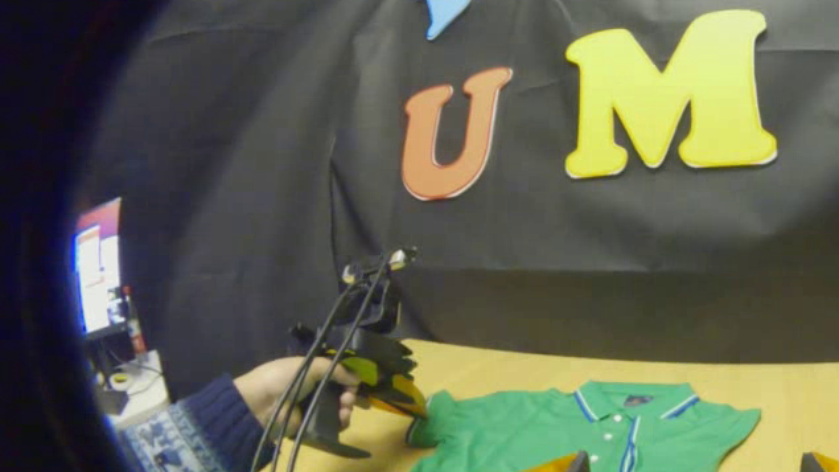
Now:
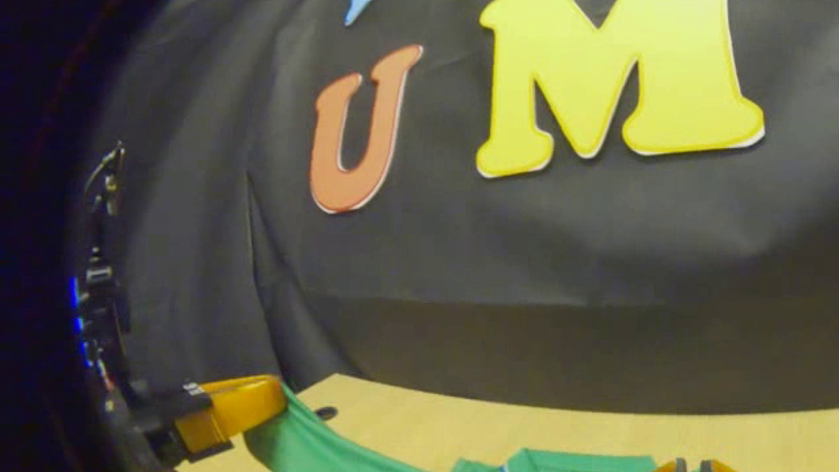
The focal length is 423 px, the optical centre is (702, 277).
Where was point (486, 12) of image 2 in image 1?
[570, 49]
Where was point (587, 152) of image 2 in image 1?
[653, 163]
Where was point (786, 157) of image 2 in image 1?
[791, 171]
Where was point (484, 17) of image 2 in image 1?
[569, 54]
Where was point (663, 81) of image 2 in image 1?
[708, 115]
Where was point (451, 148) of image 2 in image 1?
[540, 153]
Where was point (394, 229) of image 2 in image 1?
[487, 214]
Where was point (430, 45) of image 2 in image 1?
[518, 69]
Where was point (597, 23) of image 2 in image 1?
[660, 68]
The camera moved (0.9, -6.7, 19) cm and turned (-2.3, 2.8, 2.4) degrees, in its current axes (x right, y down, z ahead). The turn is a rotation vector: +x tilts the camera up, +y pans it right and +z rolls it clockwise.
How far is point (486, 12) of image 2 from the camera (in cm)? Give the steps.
In image 1: (570, 49)
Lens distortion: too large to triangulate
Depth ≈ 42.8 cm
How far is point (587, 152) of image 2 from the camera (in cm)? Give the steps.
In image 1: (653, 163)
Lens distortion: too large to triangulate
Depth ≈ 43.3 cm
